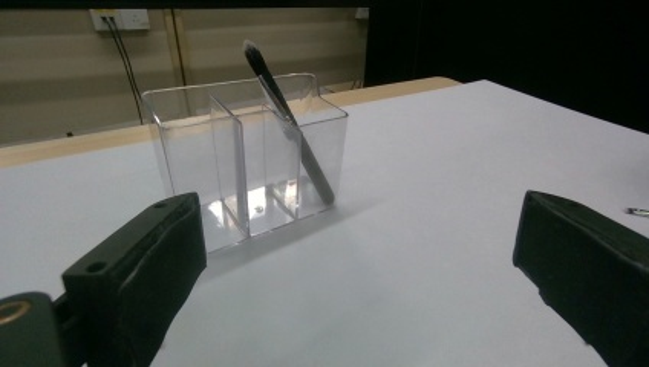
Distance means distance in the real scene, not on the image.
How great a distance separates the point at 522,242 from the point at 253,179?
0.172 m

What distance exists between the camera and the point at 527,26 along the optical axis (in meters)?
1.023

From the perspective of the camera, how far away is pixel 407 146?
1.306 ft

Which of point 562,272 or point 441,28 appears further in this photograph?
point 441,28

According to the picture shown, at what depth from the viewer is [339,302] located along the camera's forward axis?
0.693 feet

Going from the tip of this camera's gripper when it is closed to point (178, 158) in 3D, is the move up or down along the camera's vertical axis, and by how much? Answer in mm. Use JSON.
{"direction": "up", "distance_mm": 22}

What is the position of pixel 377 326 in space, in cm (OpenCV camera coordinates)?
(3.1, 8.6, 19.8)

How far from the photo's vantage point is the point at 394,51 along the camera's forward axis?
143.0 cm

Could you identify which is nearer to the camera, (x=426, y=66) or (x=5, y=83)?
(x=5, y=83)

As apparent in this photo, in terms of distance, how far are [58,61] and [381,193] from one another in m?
1.274

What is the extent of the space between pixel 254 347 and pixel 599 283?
16.7cm

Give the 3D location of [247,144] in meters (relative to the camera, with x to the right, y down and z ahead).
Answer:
(-0.048, -0.024, 0.206)

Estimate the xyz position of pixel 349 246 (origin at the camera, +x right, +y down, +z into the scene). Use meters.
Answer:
(0.019, 0.048, 0.252)

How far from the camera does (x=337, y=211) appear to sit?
0.286 metres

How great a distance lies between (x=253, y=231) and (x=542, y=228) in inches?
7.96

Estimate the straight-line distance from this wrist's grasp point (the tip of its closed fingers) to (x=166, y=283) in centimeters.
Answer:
6.3

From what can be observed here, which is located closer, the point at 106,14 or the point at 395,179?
the point at 395,179

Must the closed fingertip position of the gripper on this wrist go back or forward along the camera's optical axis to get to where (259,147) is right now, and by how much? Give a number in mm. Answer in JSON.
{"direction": "forward", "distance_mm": 98}

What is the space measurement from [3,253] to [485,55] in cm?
133.8

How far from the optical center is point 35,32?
1017mm

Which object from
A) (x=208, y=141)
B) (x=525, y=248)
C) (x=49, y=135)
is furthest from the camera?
(x=49, y=135)

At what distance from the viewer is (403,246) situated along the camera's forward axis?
256 millimetres

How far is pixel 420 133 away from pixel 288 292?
0.957ft

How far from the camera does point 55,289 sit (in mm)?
203

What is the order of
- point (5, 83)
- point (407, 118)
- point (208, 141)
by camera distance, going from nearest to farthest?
1. point (208, 141)
2. point (407, 118)
3. point (5, 83)

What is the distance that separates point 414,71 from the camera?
1.518m

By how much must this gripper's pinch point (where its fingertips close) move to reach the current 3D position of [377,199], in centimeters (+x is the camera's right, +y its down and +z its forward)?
(3.8, 0.7, 19.1)
